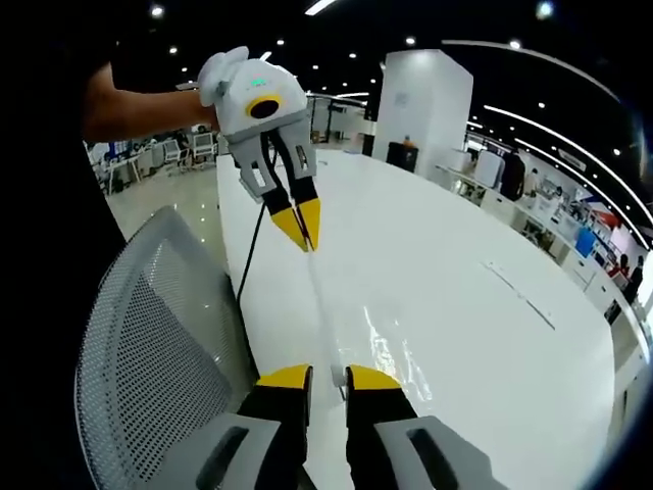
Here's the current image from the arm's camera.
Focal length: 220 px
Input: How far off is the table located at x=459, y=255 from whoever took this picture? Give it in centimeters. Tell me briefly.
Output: 49.1cm.
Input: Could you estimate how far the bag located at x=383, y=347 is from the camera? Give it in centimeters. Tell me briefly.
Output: 26.8cm.
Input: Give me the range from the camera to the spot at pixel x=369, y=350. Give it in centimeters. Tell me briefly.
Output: Roughly 26.3cm.
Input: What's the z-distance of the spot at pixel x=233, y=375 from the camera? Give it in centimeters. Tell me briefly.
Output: 21.0cm.
